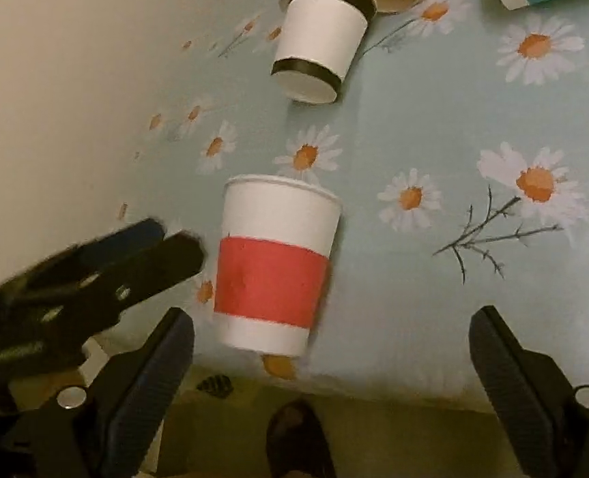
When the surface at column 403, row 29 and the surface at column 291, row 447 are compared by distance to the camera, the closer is the surface at column 403, row 29.
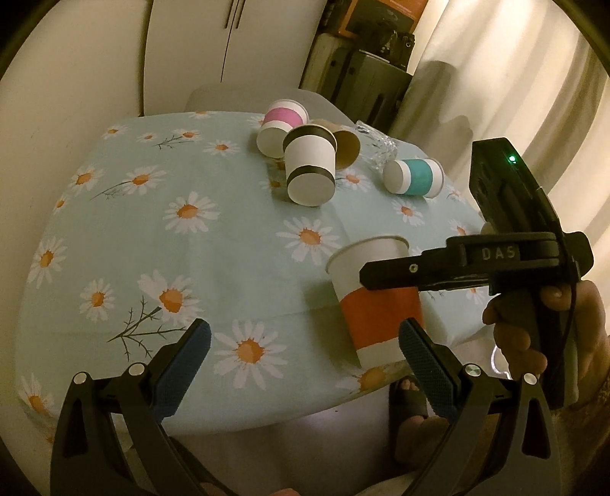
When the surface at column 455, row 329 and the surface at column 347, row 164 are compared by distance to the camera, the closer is the surface at column 455, row 329.
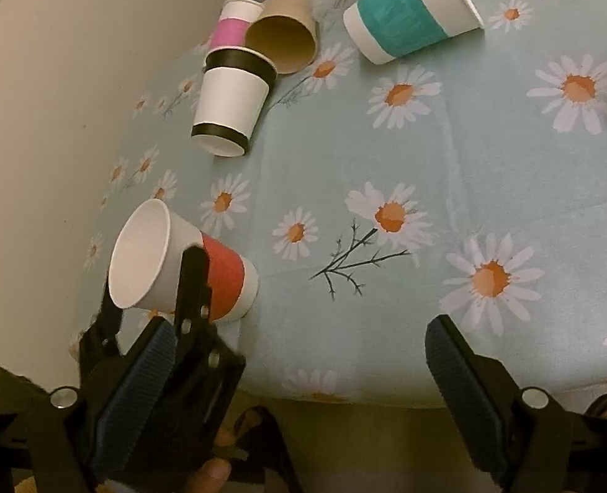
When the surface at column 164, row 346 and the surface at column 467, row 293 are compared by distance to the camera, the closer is the surface at column 164, row 346.
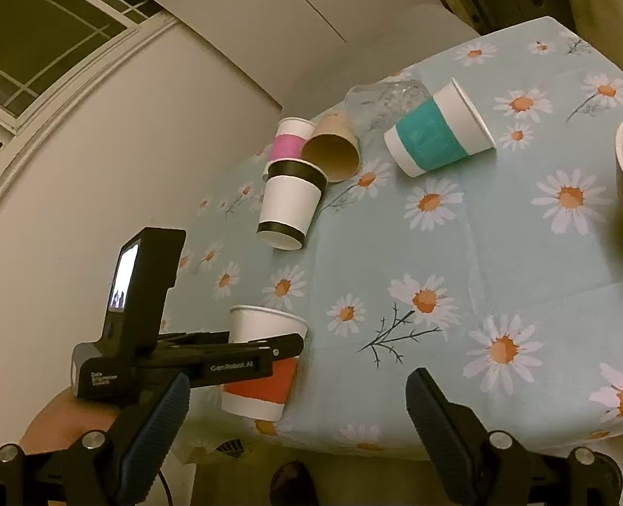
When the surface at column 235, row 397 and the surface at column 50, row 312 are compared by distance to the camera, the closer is the surface at column 235, row 397.
